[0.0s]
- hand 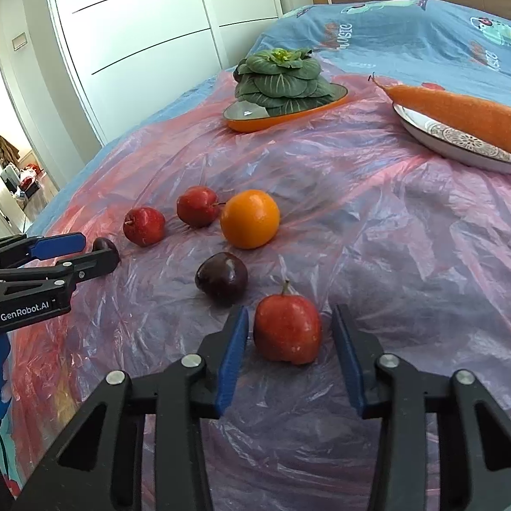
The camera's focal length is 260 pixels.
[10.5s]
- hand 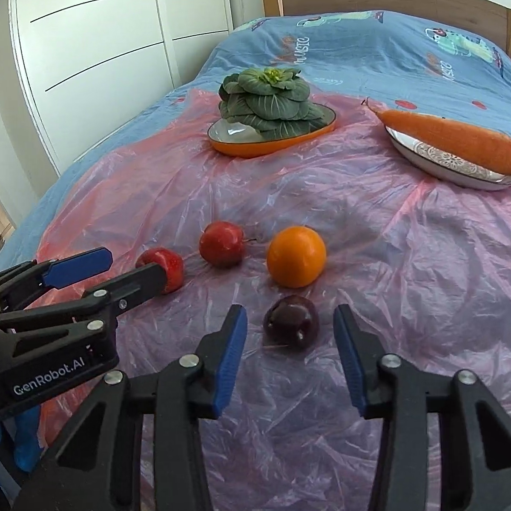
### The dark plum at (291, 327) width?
3.0 cm.

